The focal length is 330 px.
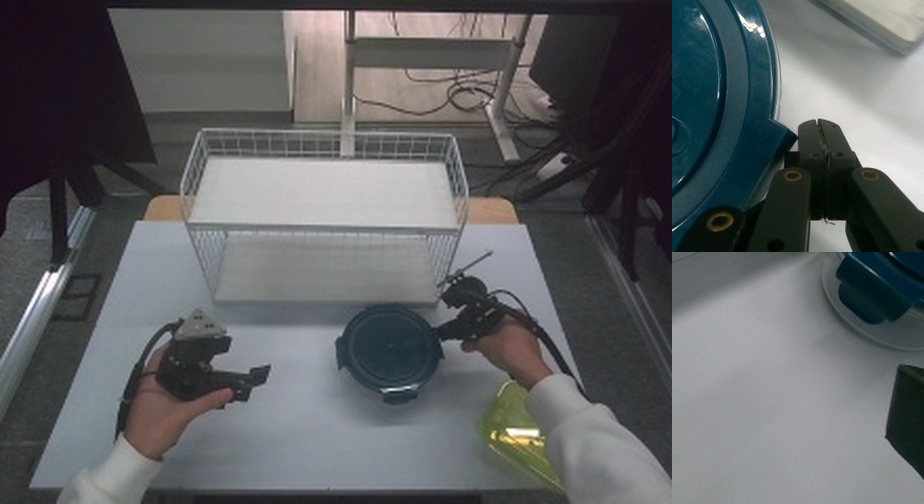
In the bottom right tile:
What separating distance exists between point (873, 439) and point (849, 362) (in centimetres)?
6.1

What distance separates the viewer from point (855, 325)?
265 mm

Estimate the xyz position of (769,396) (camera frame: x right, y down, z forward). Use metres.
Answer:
(-0.020, 0.012, 0.222)

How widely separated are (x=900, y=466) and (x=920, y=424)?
5.45 inches

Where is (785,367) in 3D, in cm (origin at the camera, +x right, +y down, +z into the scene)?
(-0.9, -0.7, 23.8)

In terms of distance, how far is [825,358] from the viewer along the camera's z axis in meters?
0.252

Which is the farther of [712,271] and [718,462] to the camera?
[712,271]

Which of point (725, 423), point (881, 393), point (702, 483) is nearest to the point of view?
point (702, 483)

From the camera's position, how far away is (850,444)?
22.4 centimetres

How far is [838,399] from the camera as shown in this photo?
0.238 m

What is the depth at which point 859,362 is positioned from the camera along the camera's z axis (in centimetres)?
26.0

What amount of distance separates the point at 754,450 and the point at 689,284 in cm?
14.0

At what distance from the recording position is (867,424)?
0.235 metres

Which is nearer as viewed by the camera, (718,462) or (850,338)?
(718,462)

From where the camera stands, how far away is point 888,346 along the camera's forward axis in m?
0.273

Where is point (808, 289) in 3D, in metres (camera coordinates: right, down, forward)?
(0.008, -0.075, 0.283)

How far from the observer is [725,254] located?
0.274m

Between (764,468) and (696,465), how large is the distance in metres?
0.041

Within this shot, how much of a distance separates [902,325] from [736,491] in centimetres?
16.2

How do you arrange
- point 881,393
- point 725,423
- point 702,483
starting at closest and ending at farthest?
point 702,483, point 725,423, point 881,393

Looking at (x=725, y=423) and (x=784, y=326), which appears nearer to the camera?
(x=725, y=423)

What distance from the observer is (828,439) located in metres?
0.220

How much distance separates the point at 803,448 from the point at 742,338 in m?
0.091
